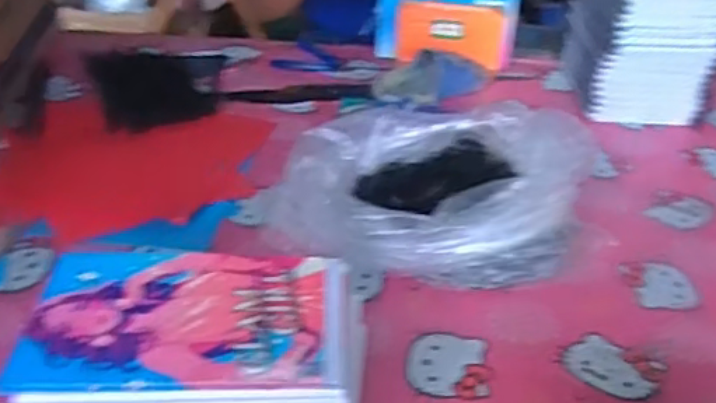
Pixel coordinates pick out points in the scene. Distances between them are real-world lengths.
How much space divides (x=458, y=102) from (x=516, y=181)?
17.28 inches

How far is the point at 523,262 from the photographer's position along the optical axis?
2.513ft

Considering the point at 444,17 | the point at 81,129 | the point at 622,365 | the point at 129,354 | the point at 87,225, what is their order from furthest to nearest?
1. the point at 444,17
2. the point at 81,129
3. the point at 87,225
4. the point at 622,365
5. the point at 129,354

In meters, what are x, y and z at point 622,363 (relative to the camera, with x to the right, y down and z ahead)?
(0.236, 0.144, 0.693)

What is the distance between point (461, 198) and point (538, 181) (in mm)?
75

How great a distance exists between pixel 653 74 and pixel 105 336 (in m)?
0.84

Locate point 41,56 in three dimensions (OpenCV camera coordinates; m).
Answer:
(-0.462, -0.213, 1.196)

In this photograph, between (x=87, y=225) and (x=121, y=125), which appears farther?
(x=121, y=125)

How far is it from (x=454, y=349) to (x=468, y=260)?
0.305 feet

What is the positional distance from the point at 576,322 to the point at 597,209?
21.2 cm

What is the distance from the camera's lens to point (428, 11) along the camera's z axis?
1218 mm

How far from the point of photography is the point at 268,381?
20.07 inches

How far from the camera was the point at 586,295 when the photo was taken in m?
0.78

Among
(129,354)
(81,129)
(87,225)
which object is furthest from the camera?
(81,129)

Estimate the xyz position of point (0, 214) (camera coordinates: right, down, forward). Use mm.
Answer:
(-378, 14, 872)

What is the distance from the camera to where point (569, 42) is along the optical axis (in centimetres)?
123.5

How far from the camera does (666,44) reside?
1063 mm

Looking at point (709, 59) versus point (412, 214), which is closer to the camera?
point (412, 214)

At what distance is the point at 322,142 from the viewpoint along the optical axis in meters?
0.87

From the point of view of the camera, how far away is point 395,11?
1.22 metres

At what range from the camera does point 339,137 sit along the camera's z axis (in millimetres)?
880

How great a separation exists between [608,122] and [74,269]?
30.73 inches
